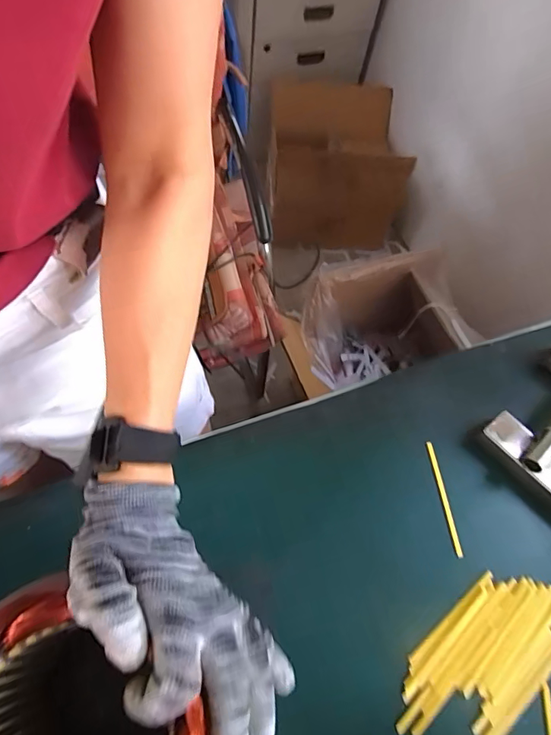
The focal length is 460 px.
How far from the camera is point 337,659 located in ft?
1.267

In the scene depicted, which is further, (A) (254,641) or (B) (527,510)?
(B) (527,510)

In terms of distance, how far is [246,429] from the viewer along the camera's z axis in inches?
18.76

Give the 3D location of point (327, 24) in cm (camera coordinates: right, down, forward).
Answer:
(14.8, -98.7, 132.6)

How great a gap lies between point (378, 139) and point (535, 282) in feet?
2.118

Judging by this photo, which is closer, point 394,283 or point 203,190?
point 203,190

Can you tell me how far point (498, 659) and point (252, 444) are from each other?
0.280 meters

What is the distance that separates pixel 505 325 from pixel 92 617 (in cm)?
128.3

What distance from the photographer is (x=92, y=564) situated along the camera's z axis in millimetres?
228

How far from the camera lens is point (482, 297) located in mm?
1296

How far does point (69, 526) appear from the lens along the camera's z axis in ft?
2.152

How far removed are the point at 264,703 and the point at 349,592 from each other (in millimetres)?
189

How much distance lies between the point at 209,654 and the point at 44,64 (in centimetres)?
26.9

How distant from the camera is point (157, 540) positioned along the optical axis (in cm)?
25.6

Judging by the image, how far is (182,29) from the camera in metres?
0.220

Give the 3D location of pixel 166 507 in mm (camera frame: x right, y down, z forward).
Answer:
(-67, 87, 282)

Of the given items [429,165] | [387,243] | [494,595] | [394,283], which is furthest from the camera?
[387,243]

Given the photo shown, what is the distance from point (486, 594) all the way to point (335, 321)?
685 mm

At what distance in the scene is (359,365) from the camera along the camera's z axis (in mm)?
1078

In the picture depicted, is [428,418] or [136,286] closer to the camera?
[136,286]

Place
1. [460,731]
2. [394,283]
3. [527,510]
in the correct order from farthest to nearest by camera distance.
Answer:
[394,283], [527,510], [460,731]

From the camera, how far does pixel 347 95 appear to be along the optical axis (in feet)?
4.671

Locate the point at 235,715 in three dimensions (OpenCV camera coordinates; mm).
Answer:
(-20, 168, 221)
